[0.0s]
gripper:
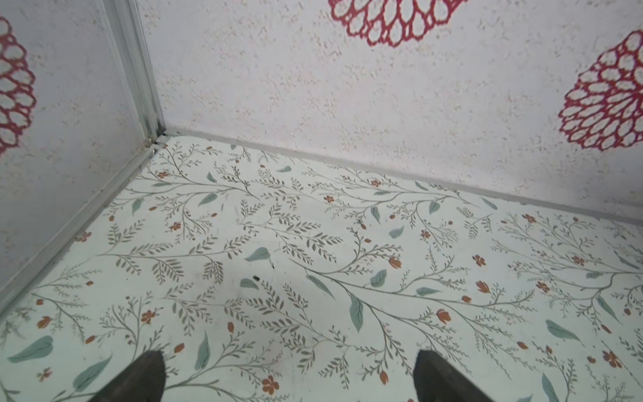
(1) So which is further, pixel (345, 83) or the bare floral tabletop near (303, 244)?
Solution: pixel (345, 83)
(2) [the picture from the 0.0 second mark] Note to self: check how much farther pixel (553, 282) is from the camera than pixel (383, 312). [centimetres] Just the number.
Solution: 7.4
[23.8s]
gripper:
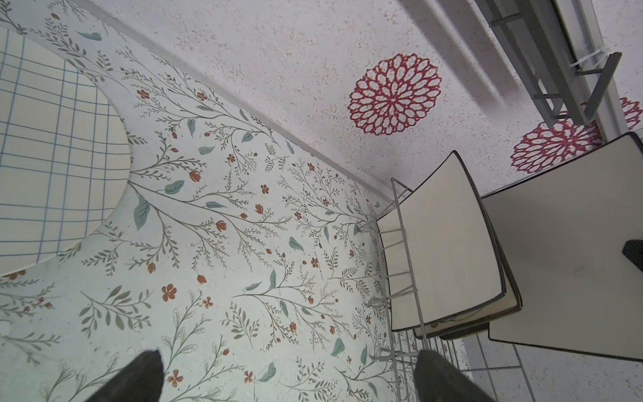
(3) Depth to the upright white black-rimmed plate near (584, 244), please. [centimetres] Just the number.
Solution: 40.9
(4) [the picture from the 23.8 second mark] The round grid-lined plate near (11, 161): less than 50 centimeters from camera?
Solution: yes
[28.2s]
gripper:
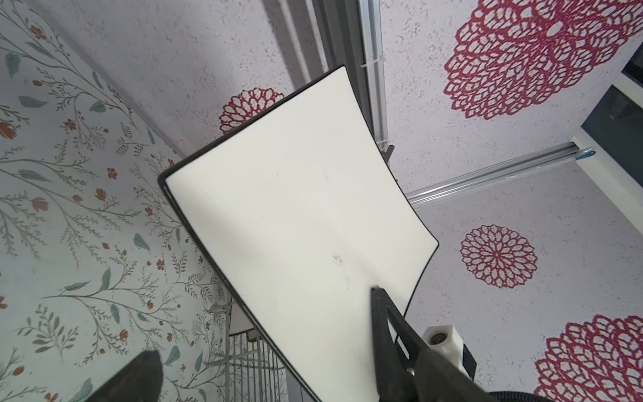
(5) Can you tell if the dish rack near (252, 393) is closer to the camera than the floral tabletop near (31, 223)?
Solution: no
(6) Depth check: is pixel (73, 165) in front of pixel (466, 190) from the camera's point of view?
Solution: yes
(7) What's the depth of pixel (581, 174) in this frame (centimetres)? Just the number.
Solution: 85.7
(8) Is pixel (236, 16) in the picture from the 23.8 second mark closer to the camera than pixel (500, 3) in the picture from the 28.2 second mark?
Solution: yes
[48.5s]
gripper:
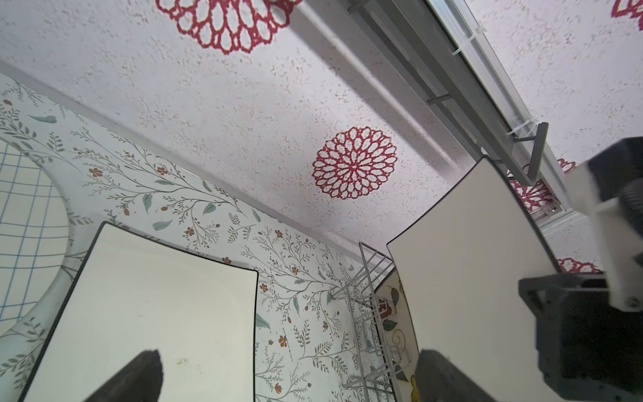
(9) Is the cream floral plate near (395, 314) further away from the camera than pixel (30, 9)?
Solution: yes
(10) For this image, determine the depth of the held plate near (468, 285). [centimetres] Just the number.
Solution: 32.6
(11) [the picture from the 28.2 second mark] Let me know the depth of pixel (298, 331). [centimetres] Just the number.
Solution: 17.5
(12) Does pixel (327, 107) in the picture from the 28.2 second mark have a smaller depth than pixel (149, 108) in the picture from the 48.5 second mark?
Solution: yes
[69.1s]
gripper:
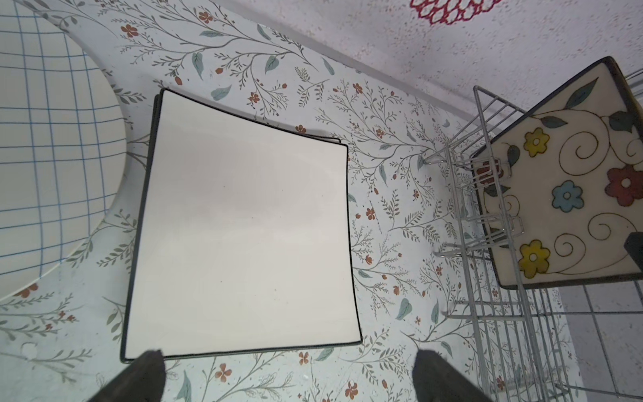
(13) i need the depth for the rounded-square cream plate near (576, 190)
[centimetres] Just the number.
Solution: 35.7
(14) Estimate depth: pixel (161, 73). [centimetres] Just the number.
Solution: 27.5
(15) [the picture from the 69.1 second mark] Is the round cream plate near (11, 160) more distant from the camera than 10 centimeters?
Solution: yes
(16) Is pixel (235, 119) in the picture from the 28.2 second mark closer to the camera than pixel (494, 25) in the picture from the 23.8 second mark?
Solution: no
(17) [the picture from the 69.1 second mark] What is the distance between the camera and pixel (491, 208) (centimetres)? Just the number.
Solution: 46.5
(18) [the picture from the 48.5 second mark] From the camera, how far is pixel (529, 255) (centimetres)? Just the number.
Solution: 26.8
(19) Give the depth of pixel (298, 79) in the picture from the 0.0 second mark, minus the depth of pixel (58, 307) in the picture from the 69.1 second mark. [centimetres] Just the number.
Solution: 26.2
